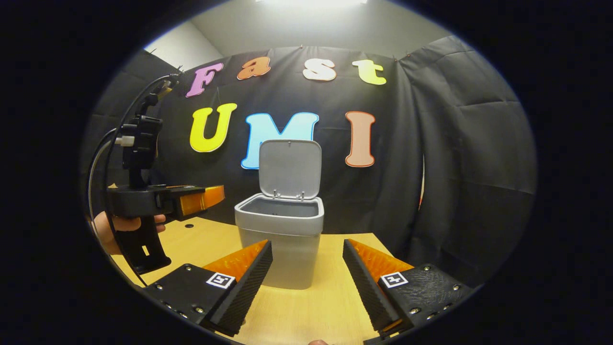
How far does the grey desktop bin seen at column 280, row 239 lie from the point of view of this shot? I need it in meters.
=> about 0.299 meters
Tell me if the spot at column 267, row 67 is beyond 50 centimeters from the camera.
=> yes
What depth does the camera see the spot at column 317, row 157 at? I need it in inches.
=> about 17.8 inches
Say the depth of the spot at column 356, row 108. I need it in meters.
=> about 0.674 meters
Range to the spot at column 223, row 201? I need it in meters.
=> about 0.712 meters
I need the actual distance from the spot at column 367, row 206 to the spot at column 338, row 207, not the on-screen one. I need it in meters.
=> about 0.158 meters
